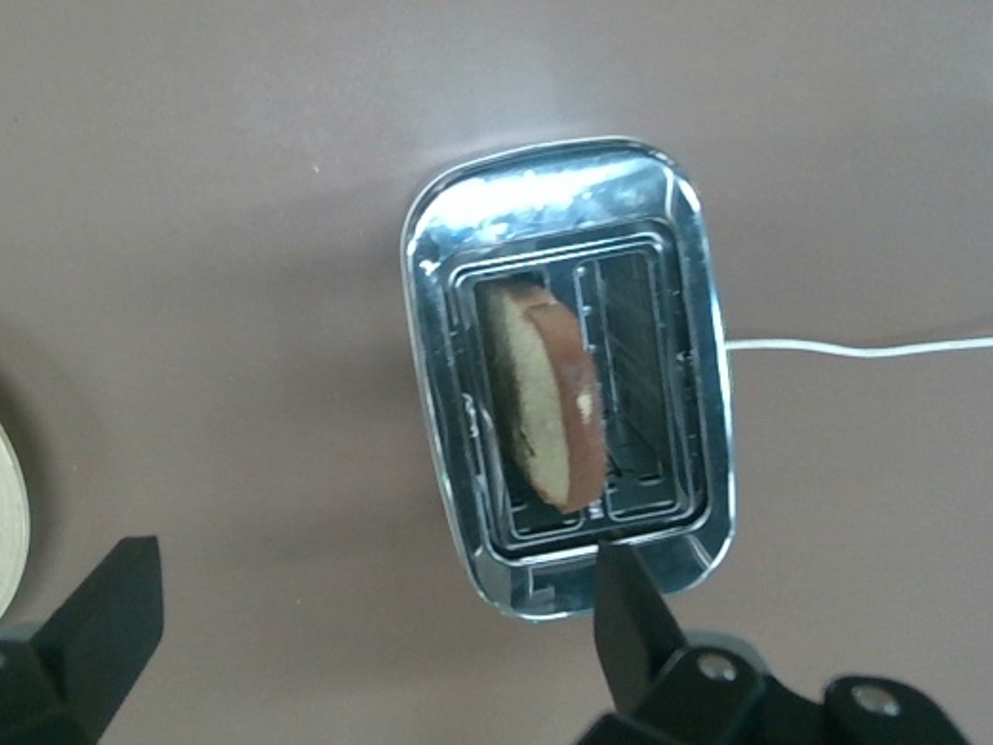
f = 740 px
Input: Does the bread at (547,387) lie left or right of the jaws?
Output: right
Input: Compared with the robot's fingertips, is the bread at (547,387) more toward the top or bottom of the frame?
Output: top
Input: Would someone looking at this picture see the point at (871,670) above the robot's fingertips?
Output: no
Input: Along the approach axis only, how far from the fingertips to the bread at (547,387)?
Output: 17.0 centimeters
